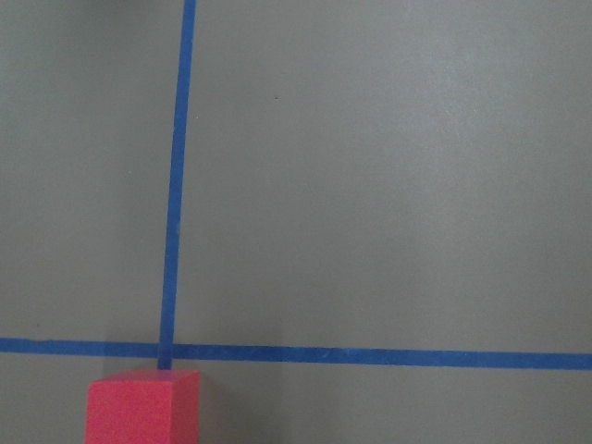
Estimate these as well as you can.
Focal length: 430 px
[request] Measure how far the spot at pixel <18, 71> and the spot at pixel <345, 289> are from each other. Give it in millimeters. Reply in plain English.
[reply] Going straight from the spot at pixel <18, 71> to the spot at pixel <345, 289> covers 320 millimeters.
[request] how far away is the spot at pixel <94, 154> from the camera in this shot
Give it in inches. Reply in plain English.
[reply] The estimated depth of the spot at pixel <94, 154> from the camera is 12.9 inches.
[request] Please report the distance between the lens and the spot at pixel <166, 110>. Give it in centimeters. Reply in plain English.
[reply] The z-distance from the camera to the spot at pixel <166, 110> is 33.0 centimeters.
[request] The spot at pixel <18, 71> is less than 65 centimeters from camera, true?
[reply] yes
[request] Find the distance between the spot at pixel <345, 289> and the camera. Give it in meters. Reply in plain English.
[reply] The estimated depth of the spot at pixel <345, 289> from the camera is 0.289 meters.
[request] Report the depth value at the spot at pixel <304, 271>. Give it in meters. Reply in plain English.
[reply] The depth of the spot at pixel <304, 271> is 0.294 meters.
